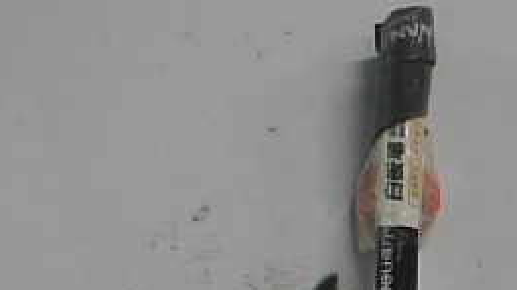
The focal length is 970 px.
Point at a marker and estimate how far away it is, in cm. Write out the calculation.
Position in the image: (399, 188)
Opposite edges: (358, 205), (439, 205)
Span in the image = 439 - 358 = 81 px
True span ≈ 2.9 cm
Depth = focal length × true span / span in the image = 970 × 2.9 / 81 = 34.7 cm
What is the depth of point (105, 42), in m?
0.367
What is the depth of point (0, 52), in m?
0.366
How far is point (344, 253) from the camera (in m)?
0.346
